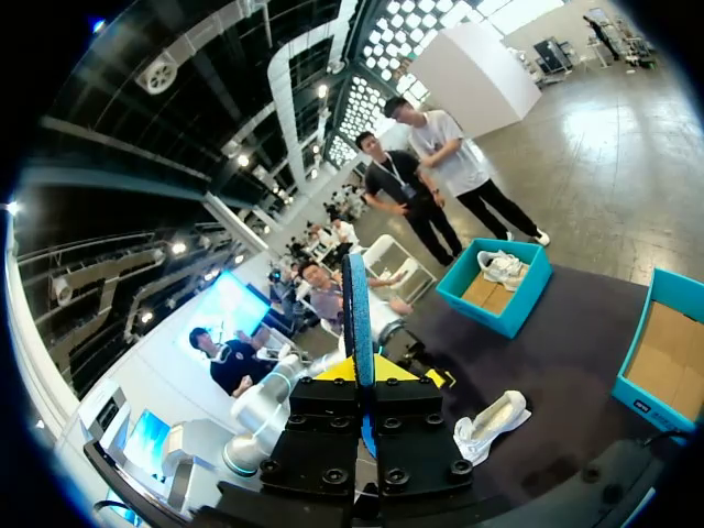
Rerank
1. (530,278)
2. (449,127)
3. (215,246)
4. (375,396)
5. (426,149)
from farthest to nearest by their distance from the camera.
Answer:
(215,246), (426,149), (449,127), (530,278), (375,396)

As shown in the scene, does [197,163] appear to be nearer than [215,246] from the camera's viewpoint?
Yes

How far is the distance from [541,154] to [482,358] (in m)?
3.466

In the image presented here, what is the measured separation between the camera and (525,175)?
247.4 centimetres

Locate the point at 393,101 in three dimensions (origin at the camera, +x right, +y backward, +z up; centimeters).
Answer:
(18.6, -134.5, 121.9)

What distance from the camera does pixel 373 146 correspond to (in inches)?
69.13

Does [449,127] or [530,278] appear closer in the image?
[530,278]

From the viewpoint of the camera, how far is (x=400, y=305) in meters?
1.787

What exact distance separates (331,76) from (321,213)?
4.031m

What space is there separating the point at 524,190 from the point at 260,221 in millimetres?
6639

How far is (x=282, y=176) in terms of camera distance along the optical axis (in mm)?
6117

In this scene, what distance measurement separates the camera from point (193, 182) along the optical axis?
3.797m

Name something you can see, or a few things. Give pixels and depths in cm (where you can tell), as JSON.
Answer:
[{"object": "dark insole", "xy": [354, 314]}, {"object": "white shoe", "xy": [490, 422], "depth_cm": 47.7}]

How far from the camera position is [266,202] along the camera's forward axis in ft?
20.487

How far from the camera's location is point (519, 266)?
0.699 metres

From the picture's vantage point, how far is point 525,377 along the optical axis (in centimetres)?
50.7

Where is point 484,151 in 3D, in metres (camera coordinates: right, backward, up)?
(2.543, -4.087, 2.589)

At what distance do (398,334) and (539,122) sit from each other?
5.219 m
